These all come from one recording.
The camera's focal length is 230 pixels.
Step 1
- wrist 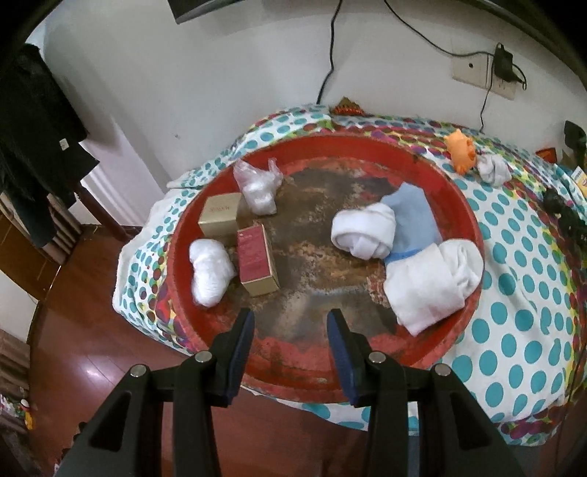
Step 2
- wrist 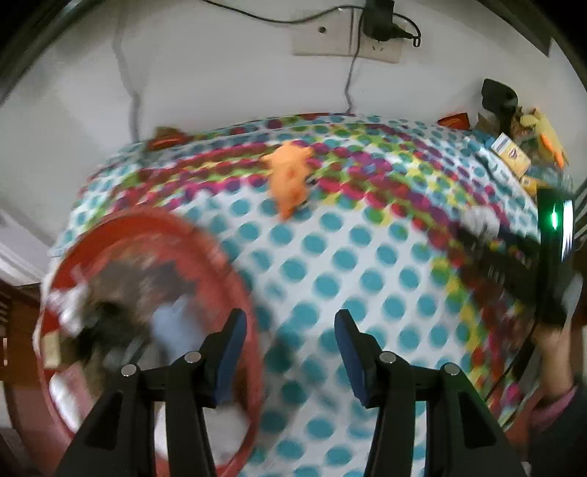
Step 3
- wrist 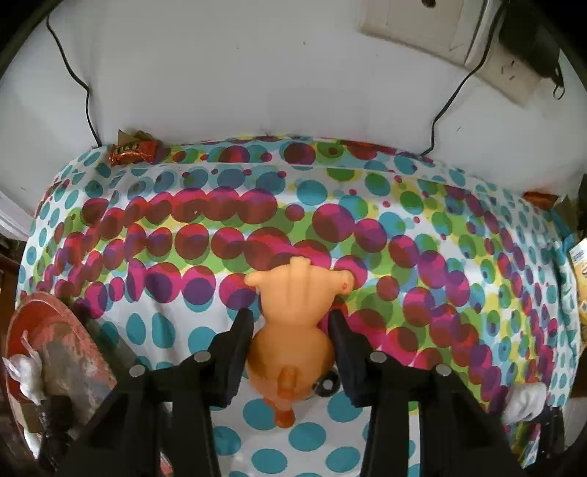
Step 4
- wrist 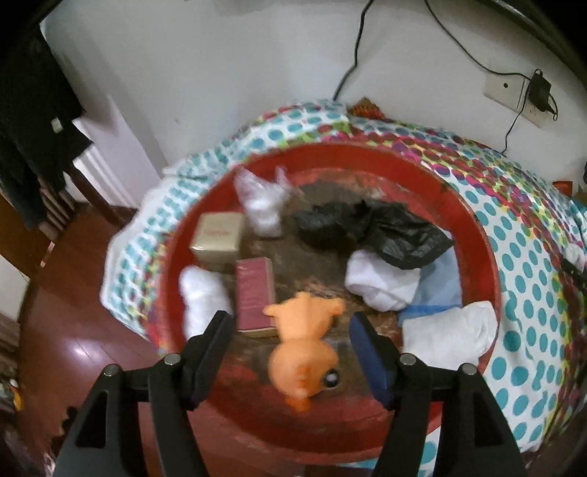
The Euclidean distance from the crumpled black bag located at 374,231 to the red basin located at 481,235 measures 0.132 m.
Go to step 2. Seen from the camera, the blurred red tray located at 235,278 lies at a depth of 0.172 m.
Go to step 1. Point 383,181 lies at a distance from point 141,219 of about 1.320 m.
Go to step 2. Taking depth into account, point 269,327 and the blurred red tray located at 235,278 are 0.056 m apart.
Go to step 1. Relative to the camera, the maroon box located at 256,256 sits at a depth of 0.204 m.
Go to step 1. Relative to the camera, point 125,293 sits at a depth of 0.408 m.
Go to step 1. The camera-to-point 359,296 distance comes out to 0.193 m.
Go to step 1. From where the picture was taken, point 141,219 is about 1.121 m away.
